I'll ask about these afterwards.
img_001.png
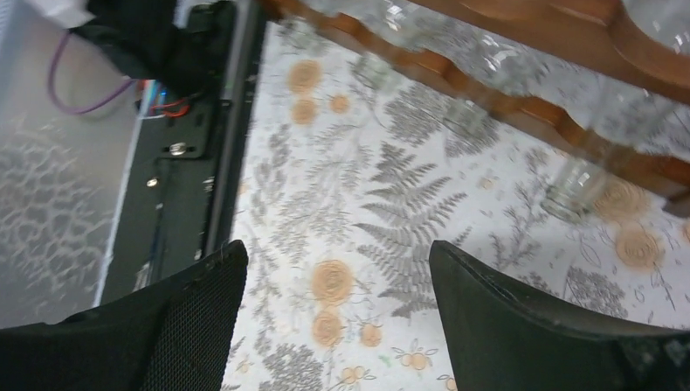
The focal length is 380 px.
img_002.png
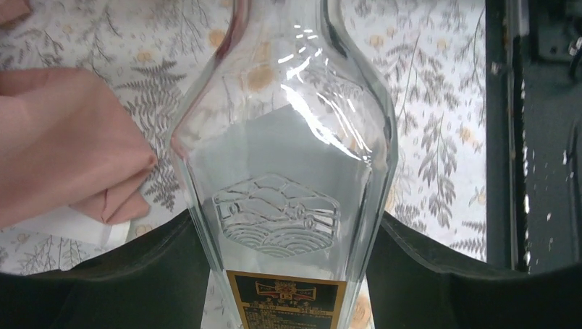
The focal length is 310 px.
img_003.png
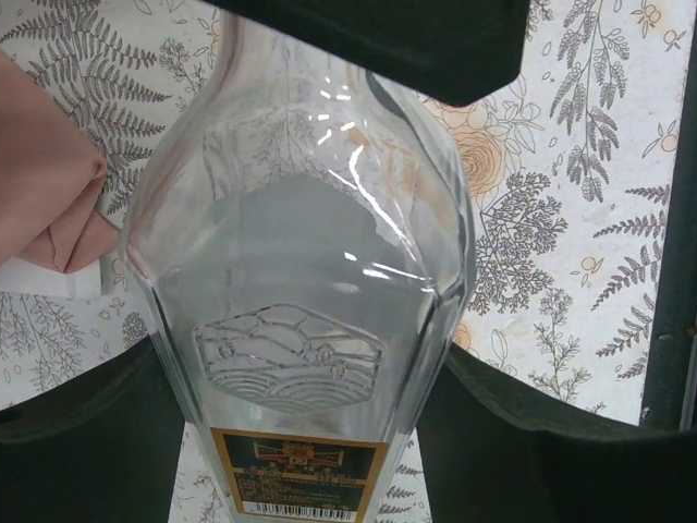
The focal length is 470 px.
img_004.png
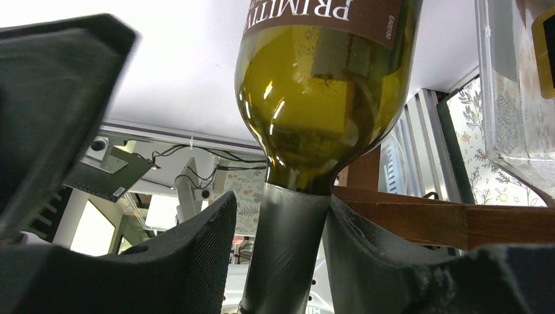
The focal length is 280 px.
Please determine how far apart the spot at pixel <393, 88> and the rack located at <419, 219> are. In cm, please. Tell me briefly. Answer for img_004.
5.2 cm or so.
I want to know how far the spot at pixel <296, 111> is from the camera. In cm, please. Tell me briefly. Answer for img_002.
I'd estimate 8.4 cm.
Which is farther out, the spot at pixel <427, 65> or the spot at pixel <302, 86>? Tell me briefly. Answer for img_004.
That would be the spot at pixel <427, 65>.
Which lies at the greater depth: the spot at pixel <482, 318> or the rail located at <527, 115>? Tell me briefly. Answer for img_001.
Probably the rail located at <527, 115>.
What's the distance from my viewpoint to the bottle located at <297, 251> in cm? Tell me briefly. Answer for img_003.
Looks like 8.3 cm.
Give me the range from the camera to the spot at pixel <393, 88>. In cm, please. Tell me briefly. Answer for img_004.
Approximately 10.1 cm.
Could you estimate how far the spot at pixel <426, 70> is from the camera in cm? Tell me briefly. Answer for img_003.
I'd say 6.9 cm.
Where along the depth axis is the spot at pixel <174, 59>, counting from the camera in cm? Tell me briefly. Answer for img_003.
The depth is 26.4 cm.
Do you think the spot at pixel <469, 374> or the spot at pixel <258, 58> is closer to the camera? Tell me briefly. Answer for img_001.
The spot at pixel <469, 374> is in front.
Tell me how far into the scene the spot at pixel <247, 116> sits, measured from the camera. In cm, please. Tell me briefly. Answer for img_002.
Roughly 8.5 cm from the viewpoint.
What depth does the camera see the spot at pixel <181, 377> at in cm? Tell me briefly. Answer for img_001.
That's 8.8 cm.
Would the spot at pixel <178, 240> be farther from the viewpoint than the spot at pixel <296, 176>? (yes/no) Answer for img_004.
no
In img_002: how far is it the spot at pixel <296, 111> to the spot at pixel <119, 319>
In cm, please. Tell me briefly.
~6.2 cm
